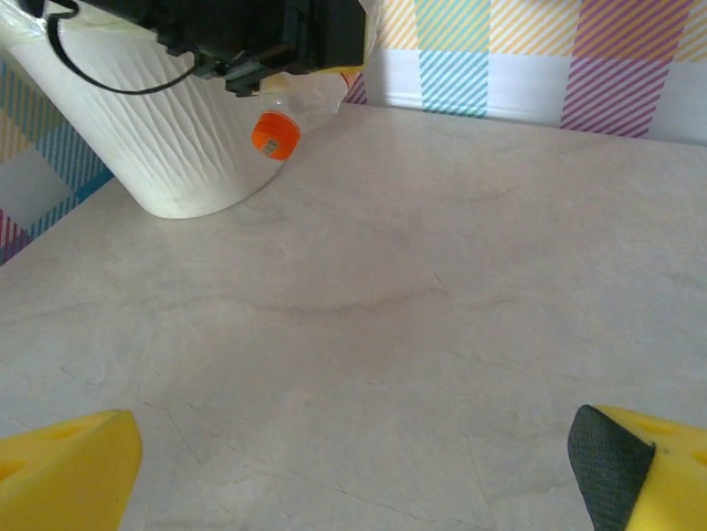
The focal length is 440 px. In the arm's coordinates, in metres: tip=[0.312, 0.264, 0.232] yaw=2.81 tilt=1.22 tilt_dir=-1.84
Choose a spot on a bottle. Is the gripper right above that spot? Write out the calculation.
Bottle: at (301, 102)
Where the gripper would land: below the picture
Error right in the picture ≈ -0.046 m
Error up in the picture ≈ 0.268 m
Picture right, in the arm's axes = (cos(yaw), sin(yaw)) = (cos(2.81), sin(2.81)) = (-0.946, 0.326)
Picture up, in the arm's axes = (-sin(yaw), cos(yaw)) = (-0.326, -0.946)
Move = error right * picture right + error up * picture up = -0.046 * (-0.946, 0.326) + 0.268 * (-0.326, -0.946) = (-0.044, -0.269) m
Goal = tip + move = (0.312, 0.264) + (-0.044, -0.269) = (0.268, -0.005) m
Length of the move = sqrt((-0.044)^2 + (-0.269)^2) = 0.273 m
Lined up (within 0.02 m)? 0.273 >= 0.02, so no
